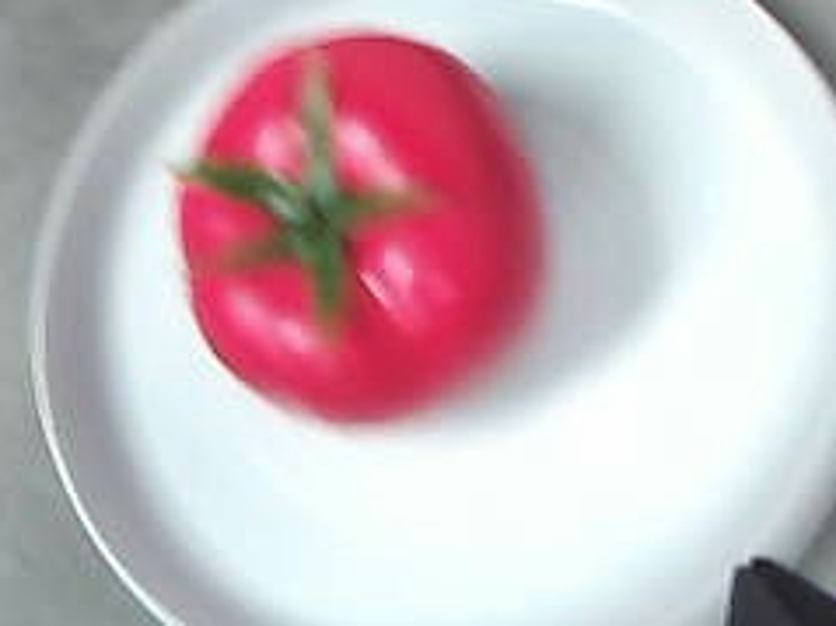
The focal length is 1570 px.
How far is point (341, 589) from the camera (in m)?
0.34
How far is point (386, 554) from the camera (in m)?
0.34
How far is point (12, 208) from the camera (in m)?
0.41
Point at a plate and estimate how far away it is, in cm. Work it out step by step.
Position in the image: (680, 452)
Edge pixels: (154, 616), (763, 8)
Size in pixels = sqrt((763 - 154)^2 + (616 - 8)^2) = 861 px
Real size: about 18.5 cm
Depth = focal length * real size / size in pixels = 1570 * 18.5 / 861 = 33.7 cm
